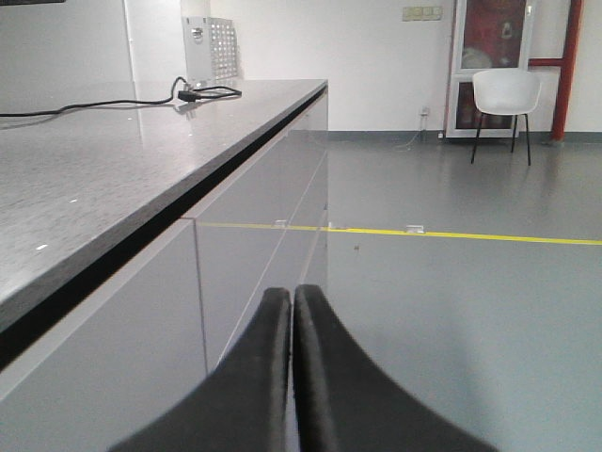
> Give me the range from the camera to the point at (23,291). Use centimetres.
Close to 25.8cm.
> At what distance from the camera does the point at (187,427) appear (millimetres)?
I'd estimate 71mm.
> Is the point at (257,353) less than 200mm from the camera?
yes
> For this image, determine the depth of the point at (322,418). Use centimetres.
Roughly 7.0cm from the viewpoint.
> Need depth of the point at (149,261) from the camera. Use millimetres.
Roughly 397mm from the viewpoint.
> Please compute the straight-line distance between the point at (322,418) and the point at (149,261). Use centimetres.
I'd say 35.0cm.
